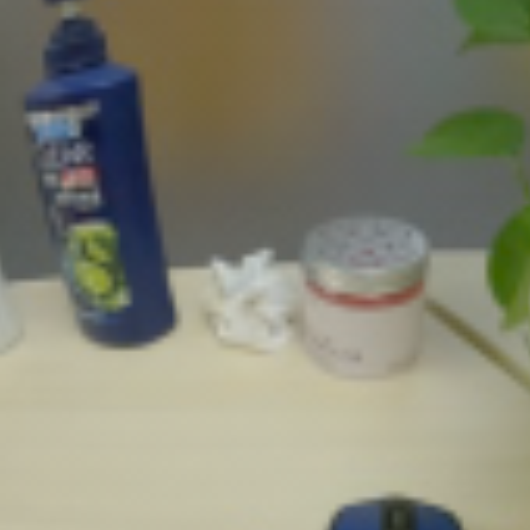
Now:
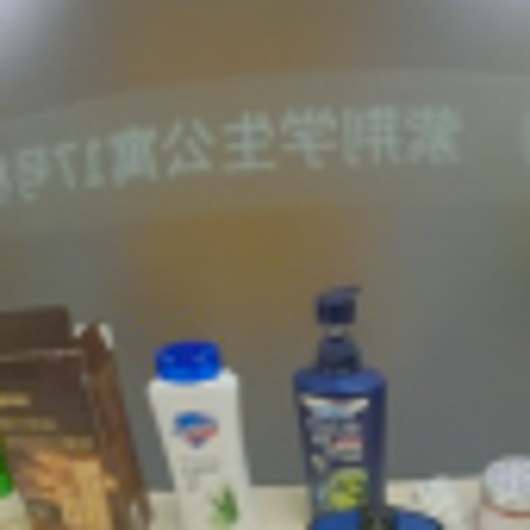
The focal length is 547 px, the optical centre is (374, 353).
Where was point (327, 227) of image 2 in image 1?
out of view
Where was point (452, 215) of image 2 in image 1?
out of view
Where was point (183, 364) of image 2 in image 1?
out of view
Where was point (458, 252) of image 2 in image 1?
out of view
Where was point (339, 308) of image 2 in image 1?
out of view
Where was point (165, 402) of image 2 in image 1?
out of view
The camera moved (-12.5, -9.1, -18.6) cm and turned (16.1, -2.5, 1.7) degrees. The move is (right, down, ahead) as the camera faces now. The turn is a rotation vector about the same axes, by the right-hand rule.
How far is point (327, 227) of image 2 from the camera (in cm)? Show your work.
Same point in image 1: out of view, so can't triangulate
Depth ≈ 58.7 cm
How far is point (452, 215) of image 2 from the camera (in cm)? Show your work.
Same point in image 1: out of view, so can't triangulate
Depth ≈ 59.0 cm
